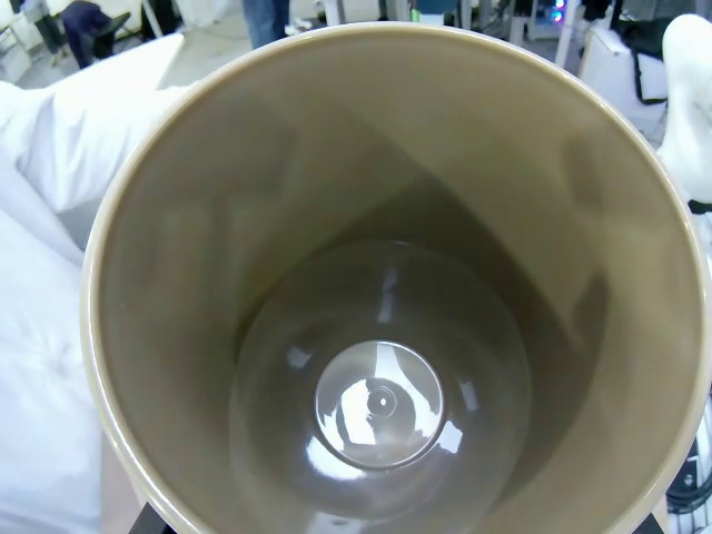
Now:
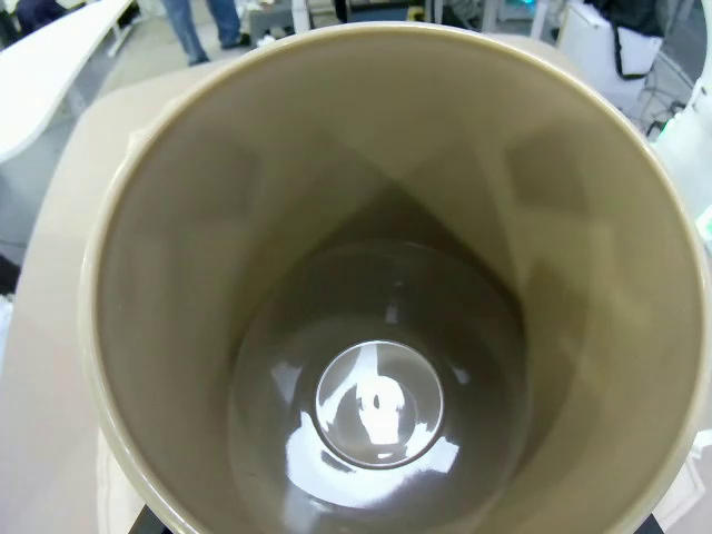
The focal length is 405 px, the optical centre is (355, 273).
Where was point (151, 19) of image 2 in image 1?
[195, 30]
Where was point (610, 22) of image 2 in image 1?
[629, 49]
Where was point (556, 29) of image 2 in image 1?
[582, 49]
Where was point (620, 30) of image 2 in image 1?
[639, 57]
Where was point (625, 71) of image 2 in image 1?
[645, 96]
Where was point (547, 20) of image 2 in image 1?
[575, 39]
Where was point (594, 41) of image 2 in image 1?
[615, 68]
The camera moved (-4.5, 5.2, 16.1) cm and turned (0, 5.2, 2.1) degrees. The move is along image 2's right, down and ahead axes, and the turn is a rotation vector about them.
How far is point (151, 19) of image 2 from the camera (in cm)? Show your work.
In image 1: (195, 30)
Lens distortion: too large to triangulate
Depth by eye ≈ 266.9 cm
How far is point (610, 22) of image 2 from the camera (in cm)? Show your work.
In image 1: (629, 49)
Lens distortion: too large to triangulate
Depth by eye ≈ 135.5 cm
